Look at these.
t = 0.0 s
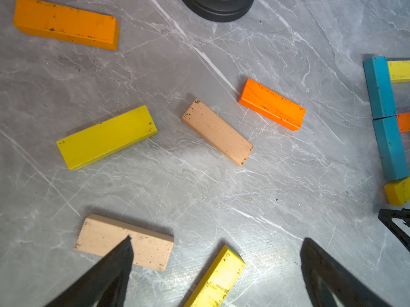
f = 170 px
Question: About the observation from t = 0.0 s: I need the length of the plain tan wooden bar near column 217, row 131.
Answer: approx. 9 cm

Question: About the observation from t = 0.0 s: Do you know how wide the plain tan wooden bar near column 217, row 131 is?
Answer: approx. 3 cm

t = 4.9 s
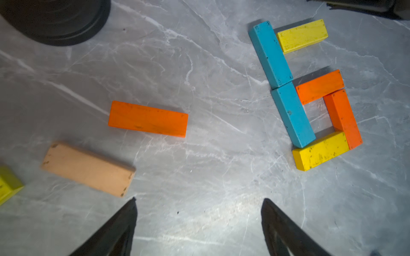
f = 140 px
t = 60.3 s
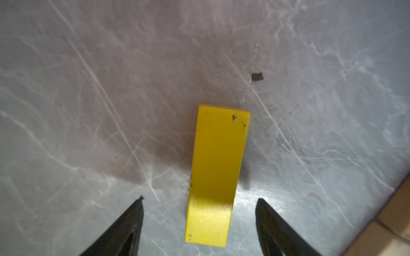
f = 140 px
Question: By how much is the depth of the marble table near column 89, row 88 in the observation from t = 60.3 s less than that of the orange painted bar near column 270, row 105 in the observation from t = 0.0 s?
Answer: 13 cm

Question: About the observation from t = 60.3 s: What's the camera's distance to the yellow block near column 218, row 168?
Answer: approx. 9 cm

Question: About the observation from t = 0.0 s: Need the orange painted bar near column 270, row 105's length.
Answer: approx. 9 cm

